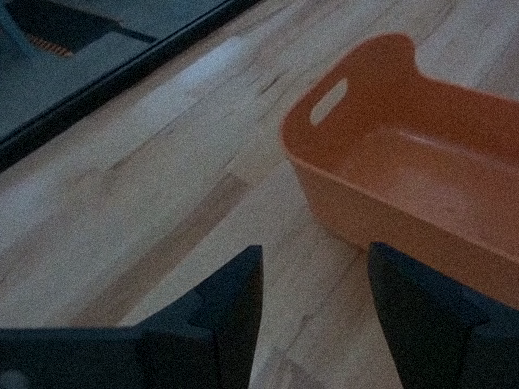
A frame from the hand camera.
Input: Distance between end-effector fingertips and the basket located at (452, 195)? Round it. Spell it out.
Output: Nineteen centimetres.
